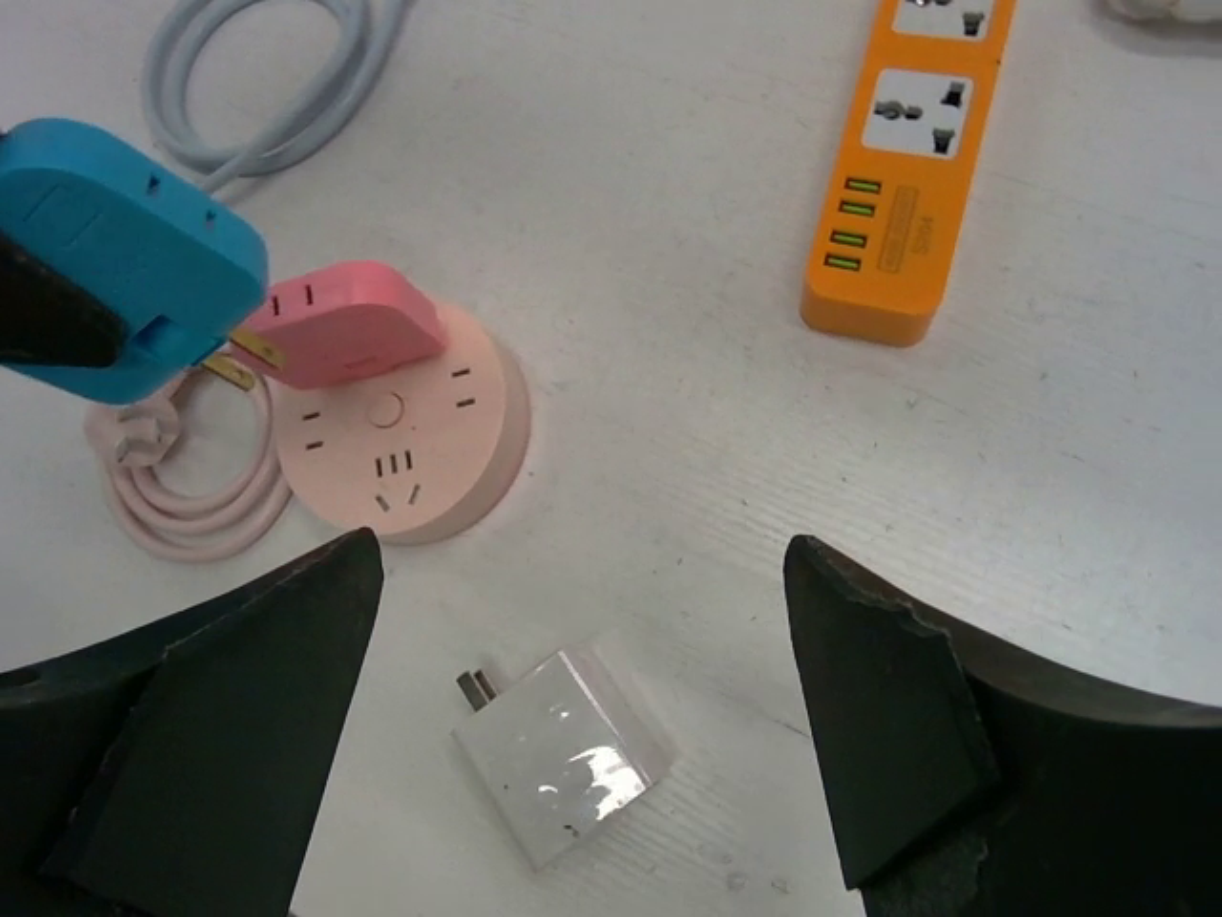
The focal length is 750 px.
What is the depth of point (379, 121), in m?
0.362
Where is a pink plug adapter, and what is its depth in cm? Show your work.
Position in the image: (346, 323)
Opposite edges: (238, 359), (427, 296)
Size in the image = √((427 − 238)² + (359 − 296)²) = 199 px
Real size ≈ 6.7 cm
Depth = focal length × real size ÷ size in the image = 750 × 6.7 ÷ 199 = 25.3 cm
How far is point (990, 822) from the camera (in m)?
0.070
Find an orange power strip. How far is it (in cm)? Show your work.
Position in the image: (909, 148)
Opposite edges: (843, 147), (971, 179)
Size in the image = √((971 − 843)² + (179 − 147)²) = 132 px
Real size ≈ 4.7 cm
Depth = focal length × real size ÷ size in the image = 750 × 4.7 ÷ 132 = 26.7 cm
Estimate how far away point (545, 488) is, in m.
0.305
